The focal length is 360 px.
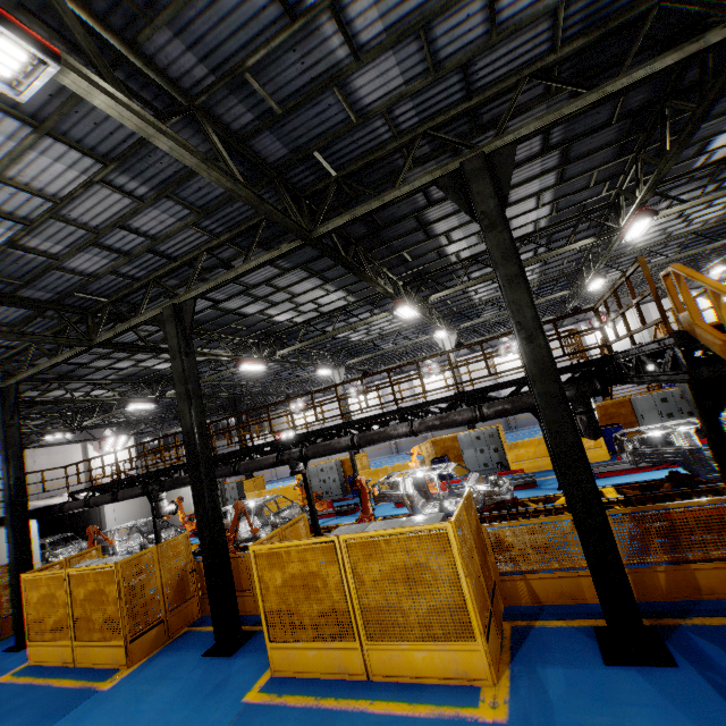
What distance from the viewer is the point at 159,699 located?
671cm

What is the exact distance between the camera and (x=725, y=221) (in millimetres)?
16906

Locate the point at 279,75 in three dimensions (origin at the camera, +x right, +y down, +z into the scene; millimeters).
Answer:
(-1225, -4224, 5332)

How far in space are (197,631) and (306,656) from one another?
443 cm

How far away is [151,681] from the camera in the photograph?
7.37 meters

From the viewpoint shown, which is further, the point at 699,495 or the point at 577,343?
the point at 577,343

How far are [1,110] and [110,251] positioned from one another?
12.0ft

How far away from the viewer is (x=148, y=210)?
7383 mm

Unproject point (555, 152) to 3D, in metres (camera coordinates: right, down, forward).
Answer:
(4.66, -5.10, 8.80)

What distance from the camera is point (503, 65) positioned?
607 centimetres

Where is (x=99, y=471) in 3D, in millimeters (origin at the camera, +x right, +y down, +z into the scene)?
(-22274, 9149, 30656)

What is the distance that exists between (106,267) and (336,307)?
8.78m

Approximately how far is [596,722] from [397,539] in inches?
119

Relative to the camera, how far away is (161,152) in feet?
20.1

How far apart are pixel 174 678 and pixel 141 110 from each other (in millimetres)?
9826

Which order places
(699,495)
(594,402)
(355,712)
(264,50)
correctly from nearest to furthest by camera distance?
(264,50) < (355,712) < (699,495) < (594,402)

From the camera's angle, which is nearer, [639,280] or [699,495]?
[699,495]

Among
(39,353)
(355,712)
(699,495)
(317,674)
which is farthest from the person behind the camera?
(39,353)

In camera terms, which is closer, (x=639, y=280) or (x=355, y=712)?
(x=355, y=712)

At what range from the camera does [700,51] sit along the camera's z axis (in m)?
5.27

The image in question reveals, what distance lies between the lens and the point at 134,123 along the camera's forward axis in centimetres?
426

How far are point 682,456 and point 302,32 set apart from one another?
492 inches

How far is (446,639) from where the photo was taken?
5457 millimetres
